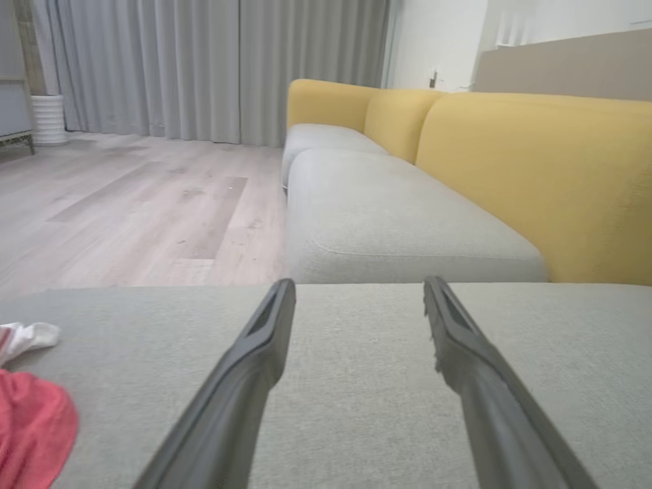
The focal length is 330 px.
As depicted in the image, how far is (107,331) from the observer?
1.099ft

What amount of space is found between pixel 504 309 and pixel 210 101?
3.71 meters

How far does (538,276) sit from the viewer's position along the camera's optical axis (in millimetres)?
698

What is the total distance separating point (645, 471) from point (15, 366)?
50.8 cm

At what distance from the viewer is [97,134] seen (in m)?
3.46

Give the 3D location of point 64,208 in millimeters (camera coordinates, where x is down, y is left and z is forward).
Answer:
(-162, 1192, 1592)

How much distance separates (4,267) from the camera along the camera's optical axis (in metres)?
1.11

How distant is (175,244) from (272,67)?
272.5 cm

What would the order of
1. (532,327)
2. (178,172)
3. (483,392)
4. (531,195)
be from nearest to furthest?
(483,392)
(532,327)
(531,195)
(178,172)

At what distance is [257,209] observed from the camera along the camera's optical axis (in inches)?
71.92

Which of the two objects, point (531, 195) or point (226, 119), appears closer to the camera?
point (531, 195)

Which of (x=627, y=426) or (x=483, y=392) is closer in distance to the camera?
(x=483, y=392)

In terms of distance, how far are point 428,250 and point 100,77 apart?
3879mm

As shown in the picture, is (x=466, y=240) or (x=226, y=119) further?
(x=226, y=119)

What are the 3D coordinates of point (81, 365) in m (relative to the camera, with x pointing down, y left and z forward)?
(0.103, 0.208, 0.290)

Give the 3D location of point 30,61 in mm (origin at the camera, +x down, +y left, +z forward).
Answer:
(-1373, 2215, 2606)

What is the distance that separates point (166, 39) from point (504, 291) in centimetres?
382.0

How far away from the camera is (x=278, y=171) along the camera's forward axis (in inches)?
105.86

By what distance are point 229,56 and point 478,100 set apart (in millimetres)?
2929

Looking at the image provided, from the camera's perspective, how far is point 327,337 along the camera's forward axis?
13.10 inches

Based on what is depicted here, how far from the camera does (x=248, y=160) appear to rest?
9.529ft

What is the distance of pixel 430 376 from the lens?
28.5 centimetres

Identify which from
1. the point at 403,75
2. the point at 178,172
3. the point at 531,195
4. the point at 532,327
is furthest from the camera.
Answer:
the point at 403,75
